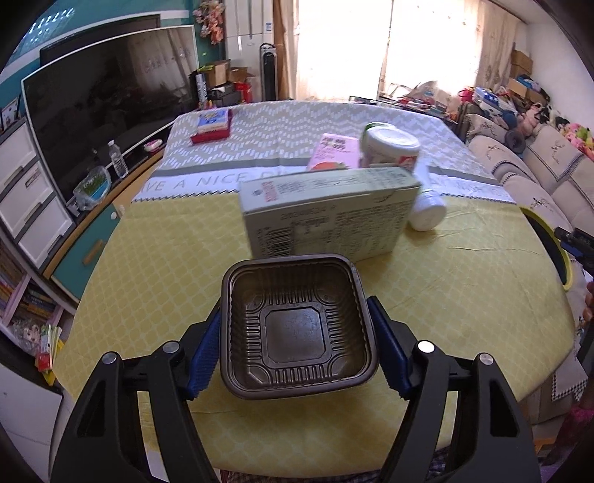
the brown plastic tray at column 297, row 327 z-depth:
10.3 cm
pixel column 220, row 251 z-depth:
17.1 cm
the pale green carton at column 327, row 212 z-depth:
10.8 cm
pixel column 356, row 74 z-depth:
211.0 cm
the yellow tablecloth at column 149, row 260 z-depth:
16.4 cm
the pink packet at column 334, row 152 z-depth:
20.1 cm
